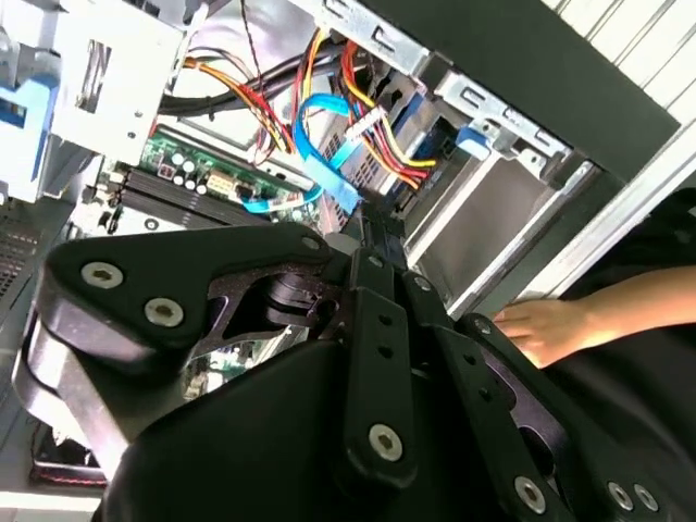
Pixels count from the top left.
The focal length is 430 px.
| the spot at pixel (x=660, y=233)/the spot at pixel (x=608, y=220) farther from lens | The spot at pixel (x=660, y=233). |
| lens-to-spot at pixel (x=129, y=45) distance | 16 centimeters. |
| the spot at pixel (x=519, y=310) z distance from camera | 52 centimeters. |
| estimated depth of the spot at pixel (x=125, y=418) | 6 centimeters. |
